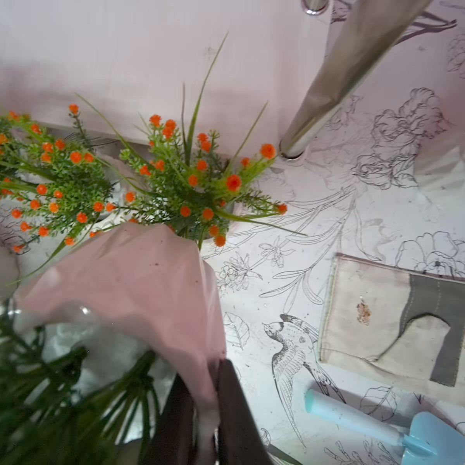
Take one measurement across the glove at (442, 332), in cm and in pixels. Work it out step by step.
Actual span ~ 13.5 cm
Endpoints: (429, 395), (454, 281)
Span in the image = sqrt((454 - 429)**2 + (395 - 281)**2) = 117 px
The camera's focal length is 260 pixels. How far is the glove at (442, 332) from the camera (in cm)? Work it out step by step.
Depth = focal length * actual span / span in the image = 260 * 13.5 / 117 = 30.0 cm
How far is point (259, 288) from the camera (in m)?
0.351
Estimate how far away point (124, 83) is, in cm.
31.6
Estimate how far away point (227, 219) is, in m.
0.216
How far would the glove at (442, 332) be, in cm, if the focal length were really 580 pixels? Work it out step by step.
Depth = focal length * actual span / span in the image = 580 * 13.5 / 117 = 66.9 cm
